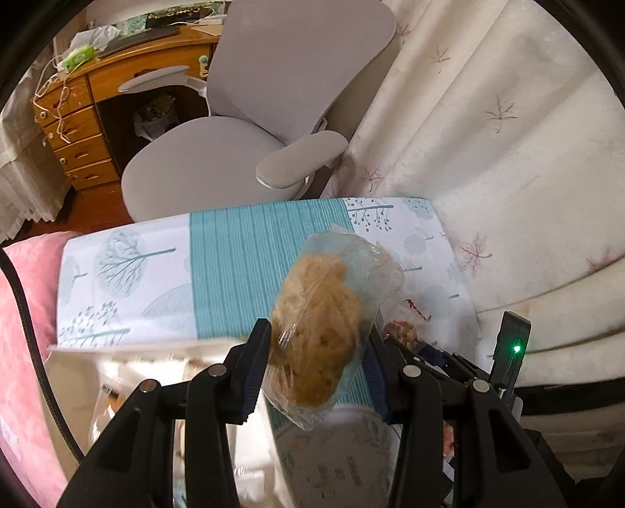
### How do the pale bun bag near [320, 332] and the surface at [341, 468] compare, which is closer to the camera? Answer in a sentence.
Measured from the camera, the closer of the pale bun bag near [320, 332] and the surface at [341, 468] is the pale bun bag near [320, 332].

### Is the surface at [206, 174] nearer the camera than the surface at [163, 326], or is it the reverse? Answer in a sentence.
The nearer to the camera, of the surface at [206, 174] and the surface at [163, 326], is the surface at [163, 326].

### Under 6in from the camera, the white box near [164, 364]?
no

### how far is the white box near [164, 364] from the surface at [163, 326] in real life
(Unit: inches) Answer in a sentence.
Measured point to point, the surface at [163, 326] and the white box near [164, 364] are 1.7in apart.

